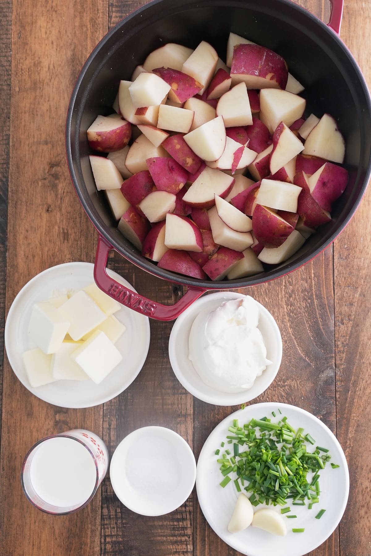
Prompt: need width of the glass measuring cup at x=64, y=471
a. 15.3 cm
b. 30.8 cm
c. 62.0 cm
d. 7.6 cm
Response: d

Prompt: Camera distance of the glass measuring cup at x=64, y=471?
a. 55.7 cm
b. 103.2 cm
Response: a

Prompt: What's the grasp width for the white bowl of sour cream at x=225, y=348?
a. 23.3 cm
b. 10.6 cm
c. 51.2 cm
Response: b

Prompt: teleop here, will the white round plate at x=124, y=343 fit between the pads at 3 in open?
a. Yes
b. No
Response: b

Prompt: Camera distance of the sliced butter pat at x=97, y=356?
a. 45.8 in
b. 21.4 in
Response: b

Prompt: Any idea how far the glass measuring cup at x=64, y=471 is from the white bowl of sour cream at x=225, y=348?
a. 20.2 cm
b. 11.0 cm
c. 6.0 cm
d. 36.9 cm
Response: a

